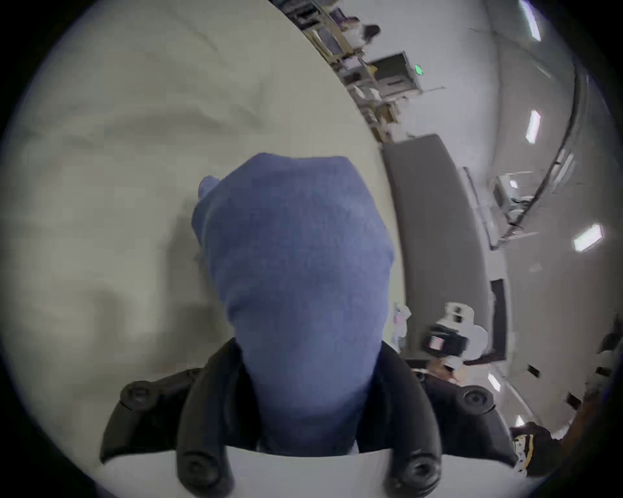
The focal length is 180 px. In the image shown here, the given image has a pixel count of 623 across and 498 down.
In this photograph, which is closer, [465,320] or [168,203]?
[168,203]

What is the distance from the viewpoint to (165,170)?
116 mm

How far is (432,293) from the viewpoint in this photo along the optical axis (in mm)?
834

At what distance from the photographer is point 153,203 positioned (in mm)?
109

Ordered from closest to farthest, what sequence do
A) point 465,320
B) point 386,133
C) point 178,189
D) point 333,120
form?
point 178,189, point 465,320, point 333,120, point 386,133

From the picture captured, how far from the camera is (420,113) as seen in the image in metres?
4.69

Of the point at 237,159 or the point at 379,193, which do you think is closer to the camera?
the point at 237,159

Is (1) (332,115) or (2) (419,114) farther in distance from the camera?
(2) (419,114)

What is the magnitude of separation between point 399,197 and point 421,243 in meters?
0.34

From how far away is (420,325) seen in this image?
0.82 m

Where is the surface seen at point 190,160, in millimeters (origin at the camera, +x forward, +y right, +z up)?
(136, -113, 83)

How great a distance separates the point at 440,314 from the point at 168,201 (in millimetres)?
1098

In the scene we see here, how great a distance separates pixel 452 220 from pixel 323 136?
2.966 feet

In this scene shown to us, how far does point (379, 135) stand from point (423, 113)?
269.5cm

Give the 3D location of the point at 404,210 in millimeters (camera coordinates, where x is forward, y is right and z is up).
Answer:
(1045, 577, 245)

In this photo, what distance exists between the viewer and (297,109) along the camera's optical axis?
0.30 metres

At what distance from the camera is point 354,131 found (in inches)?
26.32

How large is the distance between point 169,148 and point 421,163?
137.0 centimetres

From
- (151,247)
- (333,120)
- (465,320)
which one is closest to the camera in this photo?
(151,247)

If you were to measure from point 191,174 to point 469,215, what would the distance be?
119.7 cm

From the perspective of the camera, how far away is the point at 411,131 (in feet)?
18.42

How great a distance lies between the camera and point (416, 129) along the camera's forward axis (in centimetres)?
546.6

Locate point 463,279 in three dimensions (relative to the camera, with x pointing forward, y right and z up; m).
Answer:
(0.746, 0.792, -0.158)
